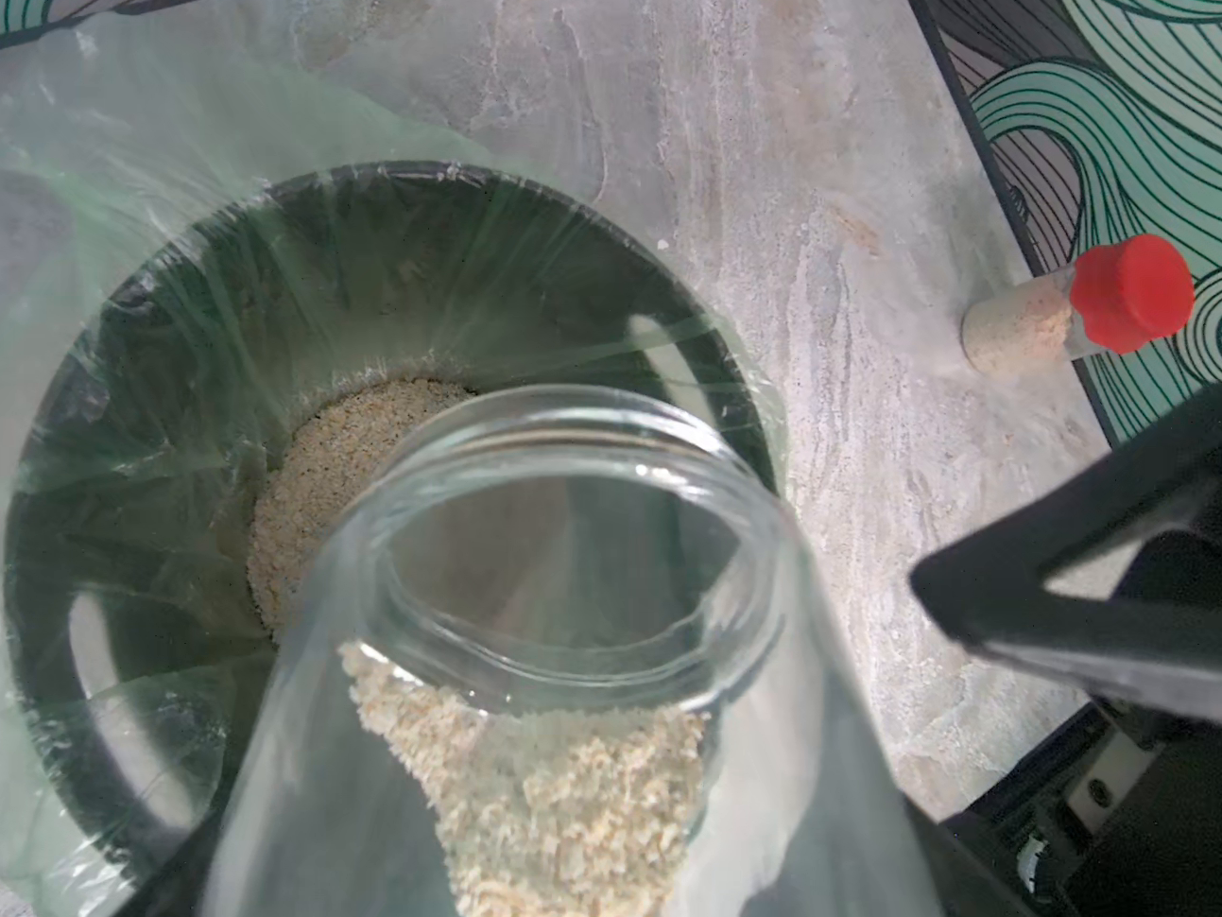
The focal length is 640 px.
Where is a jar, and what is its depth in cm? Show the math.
Position in the image: (1119, 300)
Edges: (1065, 267), (1089, 355)
Size in pixels = sqrt((1089 - 1065)**2 + (355 - 267)**2) = 91 px
Physical size ~ 6.2 cm
Distance from the camera = focal length * physical size / size in pixels = 640 * 6.2 / 91 = 43.6 cm
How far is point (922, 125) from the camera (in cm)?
54.3
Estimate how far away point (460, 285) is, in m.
0.250
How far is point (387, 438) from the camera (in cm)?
36.0
